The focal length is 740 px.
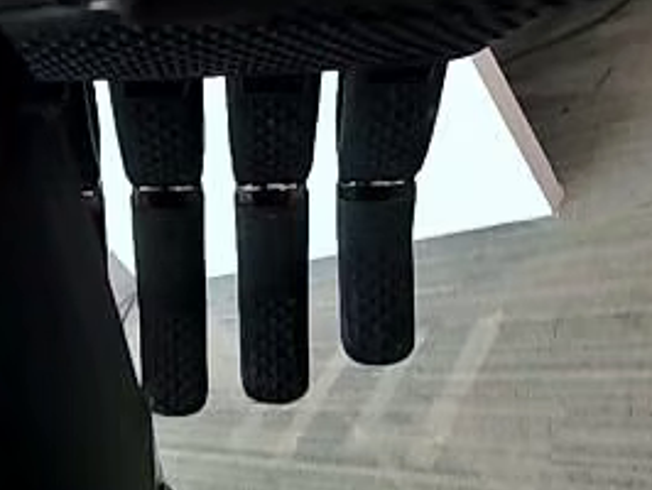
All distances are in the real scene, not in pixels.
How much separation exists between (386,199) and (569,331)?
2.703 ft

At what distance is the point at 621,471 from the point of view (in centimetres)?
72.6

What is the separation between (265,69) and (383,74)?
0.03m

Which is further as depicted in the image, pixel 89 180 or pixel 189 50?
pixel 89 180

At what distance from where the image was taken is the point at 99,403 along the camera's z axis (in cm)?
5.9

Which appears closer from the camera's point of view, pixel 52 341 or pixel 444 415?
pixel 52 341

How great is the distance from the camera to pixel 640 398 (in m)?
0.78

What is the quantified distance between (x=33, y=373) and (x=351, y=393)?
102.8 centimetres

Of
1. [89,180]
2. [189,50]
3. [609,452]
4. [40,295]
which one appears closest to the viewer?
[40,295]

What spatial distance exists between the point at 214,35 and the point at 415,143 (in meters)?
0.06

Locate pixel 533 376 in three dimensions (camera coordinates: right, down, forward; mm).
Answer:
(231, 151, 882)

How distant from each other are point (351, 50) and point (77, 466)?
0.05m

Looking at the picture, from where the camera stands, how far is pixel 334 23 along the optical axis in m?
0.07

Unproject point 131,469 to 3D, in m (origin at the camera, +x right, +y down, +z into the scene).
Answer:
(-0.018, 0.020, 0.064)

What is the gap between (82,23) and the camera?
0.224ft

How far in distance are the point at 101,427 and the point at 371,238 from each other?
3.57 inches

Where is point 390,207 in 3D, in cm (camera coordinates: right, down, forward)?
(1.2, -0.7, 14.1)

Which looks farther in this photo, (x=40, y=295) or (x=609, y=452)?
(x=609, y=452)

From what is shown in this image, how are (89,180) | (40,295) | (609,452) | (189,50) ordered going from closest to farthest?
1. (40,295)
2. (189,50)
3. (89,180)
4. (609,452)

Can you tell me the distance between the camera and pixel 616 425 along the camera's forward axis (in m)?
0.77

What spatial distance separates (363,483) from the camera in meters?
0.89

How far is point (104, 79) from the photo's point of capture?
8.7cm

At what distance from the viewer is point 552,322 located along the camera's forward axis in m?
0.95
